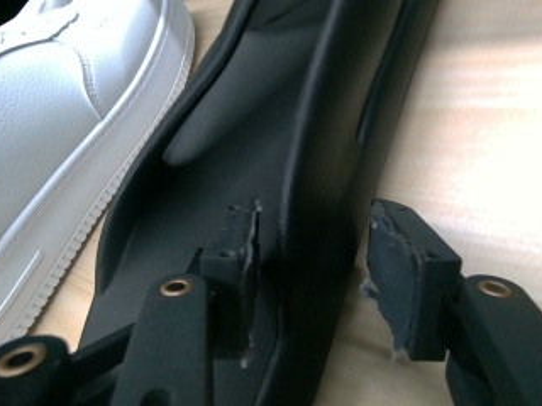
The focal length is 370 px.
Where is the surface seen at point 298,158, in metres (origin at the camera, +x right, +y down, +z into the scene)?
(0.006, -0.010, 0.078)

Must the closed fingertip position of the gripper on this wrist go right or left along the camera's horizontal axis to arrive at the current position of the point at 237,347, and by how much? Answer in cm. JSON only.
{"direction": "left", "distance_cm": 1.9}

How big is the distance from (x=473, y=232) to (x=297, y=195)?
0.07m

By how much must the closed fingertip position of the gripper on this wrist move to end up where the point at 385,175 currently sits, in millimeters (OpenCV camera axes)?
(30, -19, 23)

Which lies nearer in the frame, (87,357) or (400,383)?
(87,357)

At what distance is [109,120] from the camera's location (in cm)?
19.9

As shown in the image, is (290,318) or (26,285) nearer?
(290,318)

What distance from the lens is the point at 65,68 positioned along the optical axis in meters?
0.19

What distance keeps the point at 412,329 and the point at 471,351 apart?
1.3 cm

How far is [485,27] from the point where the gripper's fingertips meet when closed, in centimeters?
11.5

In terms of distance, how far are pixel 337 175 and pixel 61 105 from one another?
0.16m

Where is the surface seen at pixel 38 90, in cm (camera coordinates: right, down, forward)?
(-11.1, -5.4, 17.8)

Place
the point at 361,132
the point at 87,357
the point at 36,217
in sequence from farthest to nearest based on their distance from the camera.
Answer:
the point at 36,217 → the point at 361,132 → the point at 87,357

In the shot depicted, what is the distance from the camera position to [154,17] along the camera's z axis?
22.6cm

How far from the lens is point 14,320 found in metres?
0.18

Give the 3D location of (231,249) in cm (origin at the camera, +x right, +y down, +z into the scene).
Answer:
(-0.8, 0.9, 7.4)

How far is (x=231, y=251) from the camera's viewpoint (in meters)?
0.07

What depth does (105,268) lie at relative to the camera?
0.16 m

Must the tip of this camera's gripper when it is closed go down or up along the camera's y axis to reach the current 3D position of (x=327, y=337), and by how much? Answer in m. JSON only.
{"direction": "down", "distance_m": 0.029}

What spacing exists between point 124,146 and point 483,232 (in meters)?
0.18

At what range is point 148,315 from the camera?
0.06m

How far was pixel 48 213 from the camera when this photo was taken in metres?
0.18

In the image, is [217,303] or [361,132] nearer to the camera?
[217,303]

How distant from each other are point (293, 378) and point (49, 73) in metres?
0.18

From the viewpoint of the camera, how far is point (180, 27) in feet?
0.79

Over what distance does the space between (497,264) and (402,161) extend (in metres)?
0.05

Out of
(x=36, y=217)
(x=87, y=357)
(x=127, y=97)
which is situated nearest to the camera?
(x=87, y=357)
